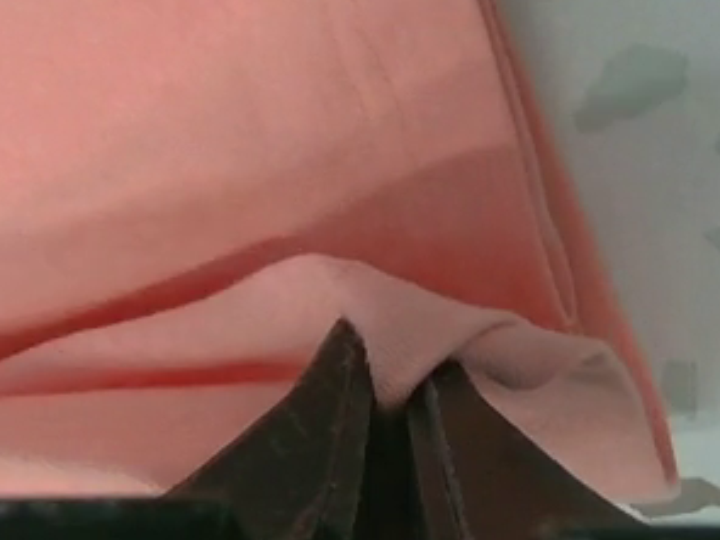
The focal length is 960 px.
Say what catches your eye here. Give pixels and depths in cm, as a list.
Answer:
- shirt (13, 66): 18.1 cm

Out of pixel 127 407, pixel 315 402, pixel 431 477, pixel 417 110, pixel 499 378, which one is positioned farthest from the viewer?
pixel 127 407

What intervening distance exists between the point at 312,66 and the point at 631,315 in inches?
2.98

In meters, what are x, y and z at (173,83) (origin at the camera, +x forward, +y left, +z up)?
(0.173, 0.033, 0.034)

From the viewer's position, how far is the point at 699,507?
0.655ft

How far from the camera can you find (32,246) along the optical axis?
0.665 feet

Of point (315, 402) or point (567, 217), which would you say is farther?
point (567, 217)

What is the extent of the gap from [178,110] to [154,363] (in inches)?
2.01

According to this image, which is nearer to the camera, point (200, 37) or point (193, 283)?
point (200, 37)

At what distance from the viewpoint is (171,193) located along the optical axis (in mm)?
186

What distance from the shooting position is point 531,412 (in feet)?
0.48

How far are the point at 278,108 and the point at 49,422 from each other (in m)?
0.08

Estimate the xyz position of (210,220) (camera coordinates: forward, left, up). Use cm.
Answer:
(18.7, 2.9, 1.0)

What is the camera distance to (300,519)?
0.07 m

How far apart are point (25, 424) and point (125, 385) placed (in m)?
0.03

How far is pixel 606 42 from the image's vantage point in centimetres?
15.6

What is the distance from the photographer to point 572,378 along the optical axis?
151mm

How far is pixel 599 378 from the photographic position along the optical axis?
154 mm
